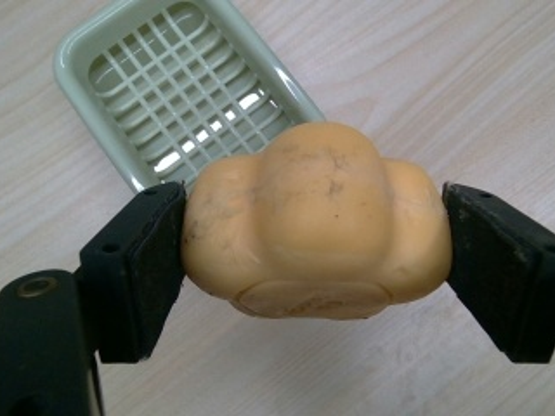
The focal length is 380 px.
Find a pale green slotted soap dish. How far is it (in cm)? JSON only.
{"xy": [186, 96], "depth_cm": 18.8}
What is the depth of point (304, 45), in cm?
20.3
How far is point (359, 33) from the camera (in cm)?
20.4
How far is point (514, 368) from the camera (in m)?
0.180
